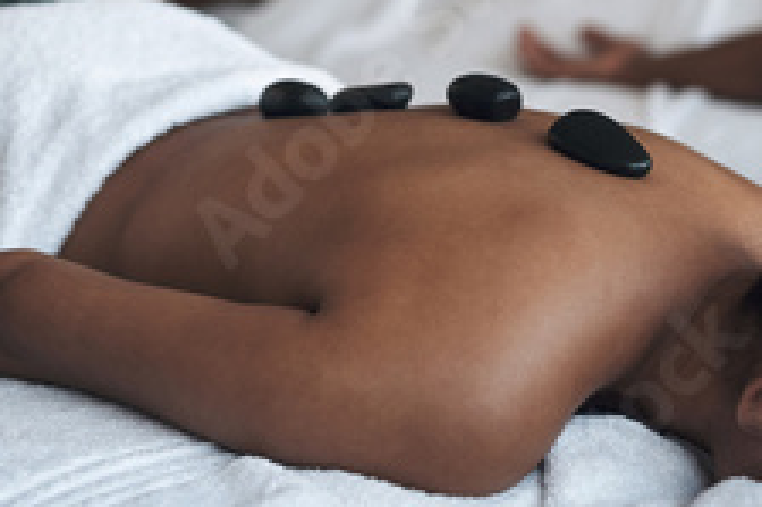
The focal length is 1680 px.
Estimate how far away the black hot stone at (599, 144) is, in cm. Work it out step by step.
Opposite edges: (553, 122), (652, 166)
Real size: about 7.2 cm
Apparent size = sqrt((652 - 553)^2 + (166 - 122)^2) = 108 px
Depth = focal length * real size / apparent size = 1680 * 7.2 / 108 = 112.0 cm
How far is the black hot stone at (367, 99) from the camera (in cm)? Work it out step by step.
Opposite edges: (332, 99), (412, 94)
Real size: about 6.0 cm
Apparent size = sqrt((412 - 332)^2 + (99 - 94)^2) = 80 px
Depth = focal length * real size / apparent size = 1680 * 6.0 / 80 = 126.0 cm
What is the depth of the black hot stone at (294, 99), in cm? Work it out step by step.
Opposite edges: (257, 103), (331, 99)
Real size: about 5.5 cm
Apparent size = sqrt((331 - 257)^2 + (103 - 99)^2) = 74 px
Depth = focal length * real size / apparent size = 1680 * 5.5 / 74 = 124.9 cm
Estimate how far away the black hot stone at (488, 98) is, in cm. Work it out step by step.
Opposite edges: (445, 93), (522, 104)
Real size: about 5.6 cm
Apparent size = sqrt((522 - 445)^2 + (104 - 93)^2) = 78 px
Depth = focal length * real size / apparent size = 1680 * 5.6 / 78 = 120.6 cm
